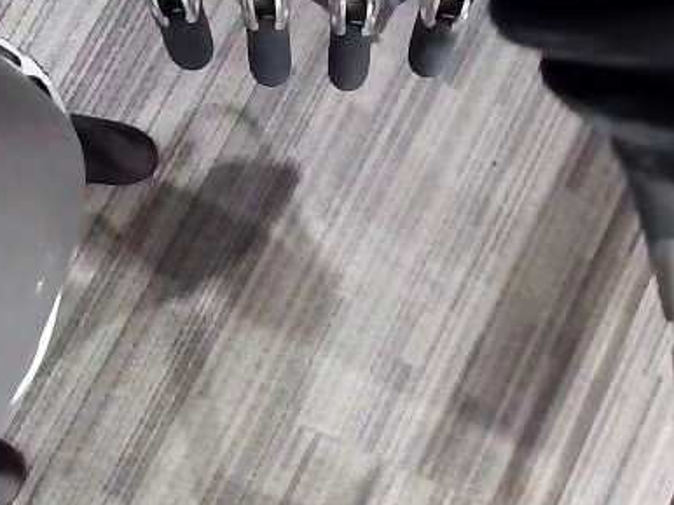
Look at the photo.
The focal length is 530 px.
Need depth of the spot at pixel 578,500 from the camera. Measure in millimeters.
About 787mm
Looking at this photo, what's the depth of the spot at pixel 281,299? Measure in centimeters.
About 61cm
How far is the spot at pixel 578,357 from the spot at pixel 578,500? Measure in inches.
About 8in
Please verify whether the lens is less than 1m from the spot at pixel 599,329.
Yes
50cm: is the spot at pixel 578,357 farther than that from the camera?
Yes
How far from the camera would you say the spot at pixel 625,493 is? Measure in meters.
About 0.81m
